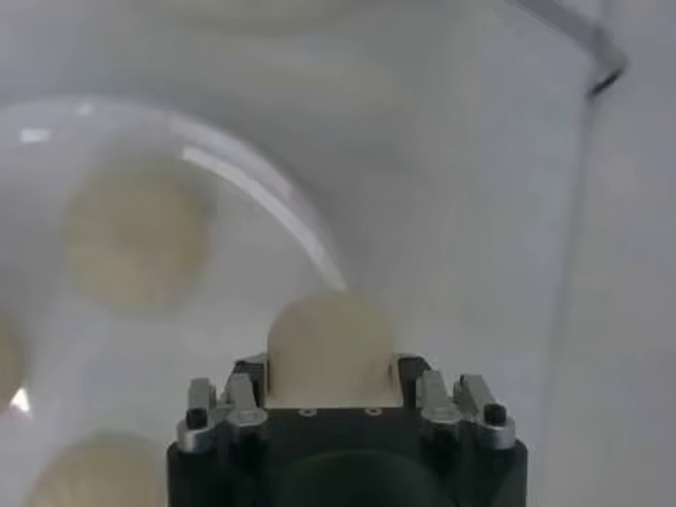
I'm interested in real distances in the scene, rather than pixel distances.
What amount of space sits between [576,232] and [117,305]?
1.102 ft

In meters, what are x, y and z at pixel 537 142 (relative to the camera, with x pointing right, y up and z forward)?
(0.150, 0.084, 0.354)

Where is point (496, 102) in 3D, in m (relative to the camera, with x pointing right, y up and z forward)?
(0.115, 0.110, 0.342)

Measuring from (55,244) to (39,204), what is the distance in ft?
0.076

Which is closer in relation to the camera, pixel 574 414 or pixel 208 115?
pixel 208 115

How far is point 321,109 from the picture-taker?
11.73 inches

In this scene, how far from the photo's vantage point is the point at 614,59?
1.234 feet

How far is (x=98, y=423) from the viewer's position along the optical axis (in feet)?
0.833

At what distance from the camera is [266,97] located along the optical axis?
0.286 m

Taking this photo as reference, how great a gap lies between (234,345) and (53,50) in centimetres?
19.8

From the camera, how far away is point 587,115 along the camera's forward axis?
369 millimetres

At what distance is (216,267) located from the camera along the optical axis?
27.2 cm

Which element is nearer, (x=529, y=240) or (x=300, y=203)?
(x=300, y=203)

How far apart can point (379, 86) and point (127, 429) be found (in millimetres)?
269

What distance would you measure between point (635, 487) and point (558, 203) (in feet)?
0.809

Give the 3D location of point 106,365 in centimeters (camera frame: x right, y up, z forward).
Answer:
(-13.4, -6.5, 25.5)

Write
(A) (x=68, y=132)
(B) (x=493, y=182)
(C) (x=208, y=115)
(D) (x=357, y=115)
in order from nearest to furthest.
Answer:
(A) (x=68, y=132)
(C) (x=208, y=115)
(D) (x=357, y=115)
(B) (x=493, y=182)

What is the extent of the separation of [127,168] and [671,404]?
460 mm

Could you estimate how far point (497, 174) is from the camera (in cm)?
34.3

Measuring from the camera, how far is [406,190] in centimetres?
31.9

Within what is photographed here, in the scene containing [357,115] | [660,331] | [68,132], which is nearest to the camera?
[68,132]

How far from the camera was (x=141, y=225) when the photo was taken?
0.843 feet

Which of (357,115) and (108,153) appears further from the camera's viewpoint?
(357,115)
